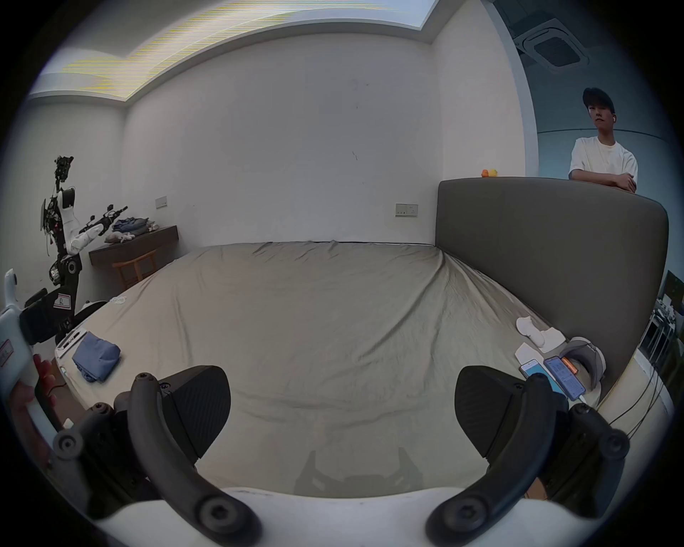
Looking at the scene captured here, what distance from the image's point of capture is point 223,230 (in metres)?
1.45

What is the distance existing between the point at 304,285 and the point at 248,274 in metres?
0.32

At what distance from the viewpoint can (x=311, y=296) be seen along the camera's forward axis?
710 mm

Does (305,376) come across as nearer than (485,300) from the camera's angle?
Yes

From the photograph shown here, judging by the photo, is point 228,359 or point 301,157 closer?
point 228,359

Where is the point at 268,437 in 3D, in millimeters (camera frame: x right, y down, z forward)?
(-120, 268, 248)

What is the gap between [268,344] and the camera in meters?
0.47

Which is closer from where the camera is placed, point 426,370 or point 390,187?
point 426,370

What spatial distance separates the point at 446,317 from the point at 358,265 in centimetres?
53.1

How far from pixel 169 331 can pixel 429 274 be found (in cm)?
104.8

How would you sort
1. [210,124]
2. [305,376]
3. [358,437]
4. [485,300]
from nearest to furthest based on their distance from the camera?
[358,437] → [305,376] → [485,300] → [210,124]

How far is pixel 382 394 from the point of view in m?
0.34

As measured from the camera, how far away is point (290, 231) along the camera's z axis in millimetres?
1462

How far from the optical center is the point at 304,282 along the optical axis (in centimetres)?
82.6

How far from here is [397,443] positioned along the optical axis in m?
0.24

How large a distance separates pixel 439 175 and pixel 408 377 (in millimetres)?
1464

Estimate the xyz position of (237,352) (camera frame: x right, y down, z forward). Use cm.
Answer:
(-25.8, 19.3, 43.5)

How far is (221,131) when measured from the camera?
1139 millimetres

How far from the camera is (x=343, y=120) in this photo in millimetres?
1166

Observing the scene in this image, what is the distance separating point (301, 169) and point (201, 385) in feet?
4.86

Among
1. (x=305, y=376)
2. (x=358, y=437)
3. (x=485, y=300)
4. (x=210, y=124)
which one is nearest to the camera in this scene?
(x=358, y=437)

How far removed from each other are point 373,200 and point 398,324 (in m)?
1.08

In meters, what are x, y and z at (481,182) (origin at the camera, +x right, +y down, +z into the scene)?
(0.704, -0.460, 0.795)
